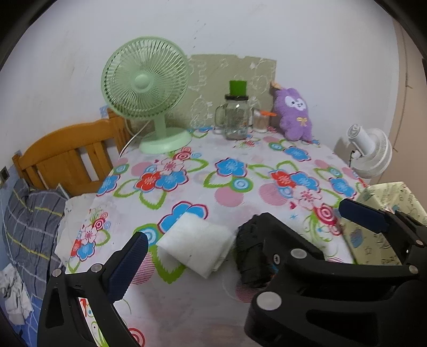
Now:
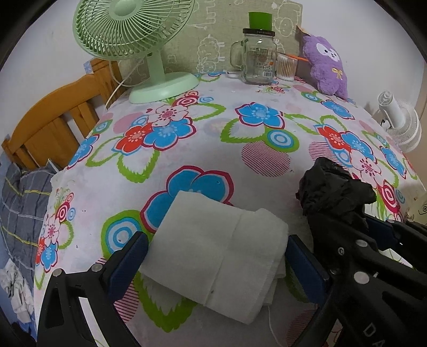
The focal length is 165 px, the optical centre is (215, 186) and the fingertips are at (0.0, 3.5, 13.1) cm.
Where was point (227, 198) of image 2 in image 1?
[205, 217]
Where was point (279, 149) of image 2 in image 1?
[238, 190]
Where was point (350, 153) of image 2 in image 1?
[293, 188]
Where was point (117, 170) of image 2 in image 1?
[140, 201]
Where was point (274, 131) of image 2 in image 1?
[238, 179]
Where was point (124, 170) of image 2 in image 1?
[144, 201]
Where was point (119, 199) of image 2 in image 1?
[143, 218]
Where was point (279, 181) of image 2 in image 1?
[234, 209]
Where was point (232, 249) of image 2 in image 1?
[202, 236]
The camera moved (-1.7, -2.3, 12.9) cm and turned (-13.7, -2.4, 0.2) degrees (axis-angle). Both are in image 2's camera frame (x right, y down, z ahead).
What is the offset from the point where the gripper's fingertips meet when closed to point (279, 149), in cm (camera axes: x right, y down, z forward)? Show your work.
In image 1: (238, 190)
Lens distortion: too large to triangulate
Depth ≈ 18.0 cm
Right of the camera ≈ 7.5 cm
Down from the camera ≈ -4.4 cm
From the fingertips = (right, down, depth) − fingertips = (7.5, -4.4, 18.0) − (0.0, 3.5, 13.1) = (7.5, -7.9, 4.9) cm
Between the fingers? no
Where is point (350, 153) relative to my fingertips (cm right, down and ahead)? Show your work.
In image 1: (293, 188)
Lens distortion: too large to triangulate
Depth ≈ 17.5 cm
Right of the camera ≈ 19.4 cm
Down from the camera ≈ -4.8 cm
From the fingertips = (right, down, depth) − fingertips = (19.4, -4.8, 17.5) − (0.0, 3.5, 13.1) = (19.4, -8.3, 4.4) cm
Between the fingers? no
